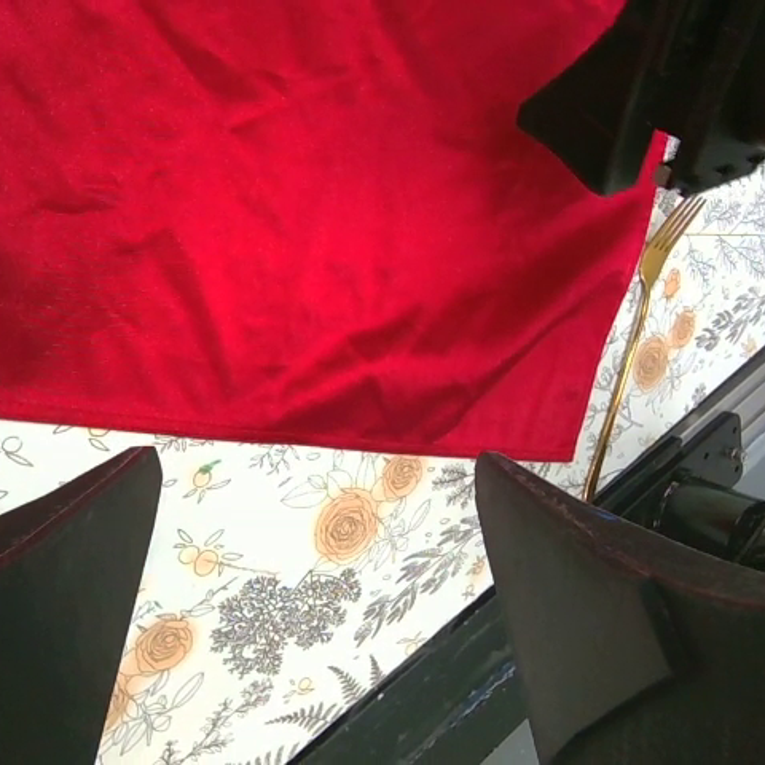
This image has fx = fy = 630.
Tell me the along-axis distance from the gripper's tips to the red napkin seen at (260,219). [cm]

about 14.4 centimetres

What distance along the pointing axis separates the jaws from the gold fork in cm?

about 25.4 centimetres

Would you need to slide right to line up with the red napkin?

no

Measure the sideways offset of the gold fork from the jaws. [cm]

22.5 centimetres to the right

